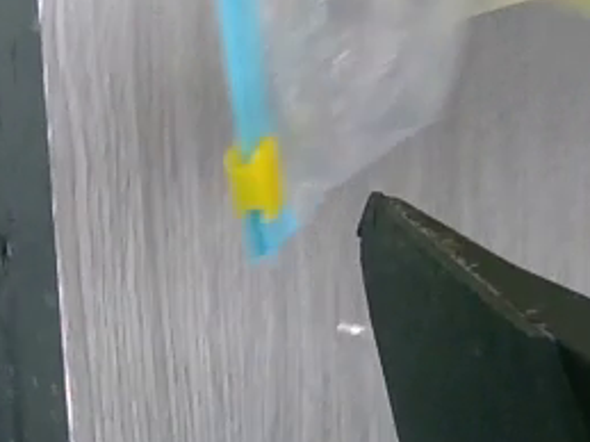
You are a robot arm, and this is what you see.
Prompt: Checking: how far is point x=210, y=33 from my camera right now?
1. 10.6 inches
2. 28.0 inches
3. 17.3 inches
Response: 1

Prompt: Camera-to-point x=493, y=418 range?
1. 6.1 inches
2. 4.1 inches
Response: 2

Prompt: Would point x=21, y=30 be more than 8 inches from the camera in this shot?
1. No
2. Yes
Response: 2

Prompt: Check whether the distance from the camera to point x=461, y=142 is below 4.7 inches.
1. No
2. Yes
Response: 1

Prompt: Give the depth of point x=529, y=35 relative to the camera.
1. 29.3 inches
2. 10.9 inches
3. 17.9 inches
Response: 2

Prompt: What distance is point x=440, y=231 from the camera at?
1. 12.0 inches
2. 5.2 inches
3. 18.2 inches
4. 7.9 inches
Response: 2

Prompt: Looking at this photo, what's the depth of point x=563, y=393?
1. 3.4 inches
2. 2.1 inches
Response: 1

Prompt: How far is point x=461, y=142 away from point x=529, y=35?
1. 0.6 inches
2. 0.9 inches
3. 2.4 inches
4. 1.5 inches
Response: 4

